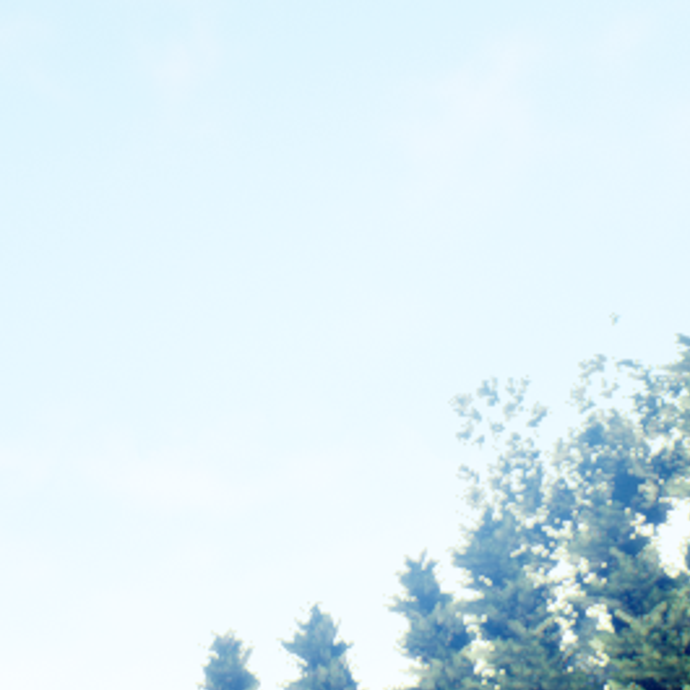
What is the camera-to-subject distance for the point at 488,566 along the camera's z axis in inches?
1238

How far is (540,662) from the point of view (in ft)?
95.3

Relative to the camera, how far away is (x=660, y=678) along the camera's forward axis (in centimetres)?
2617

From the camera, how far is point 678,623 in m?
26.9

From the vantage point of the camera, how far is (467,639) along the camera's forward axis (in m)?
35.0

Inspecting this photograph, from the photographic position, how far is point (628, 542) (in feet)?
93.1

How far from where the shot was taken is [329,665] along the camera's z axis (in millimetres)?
37826

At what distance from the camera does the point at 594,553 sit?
28116 millimetres

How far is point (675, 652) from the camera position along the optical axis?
25.8 m
